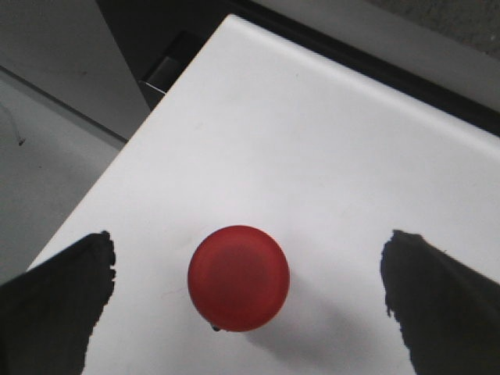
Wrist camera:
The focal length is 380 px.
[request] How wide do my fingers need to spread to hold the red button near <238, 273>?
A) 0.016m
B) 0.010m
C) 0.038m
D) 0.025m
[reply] C
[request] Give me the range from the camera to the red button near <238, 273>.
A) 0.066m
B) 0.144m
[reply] B
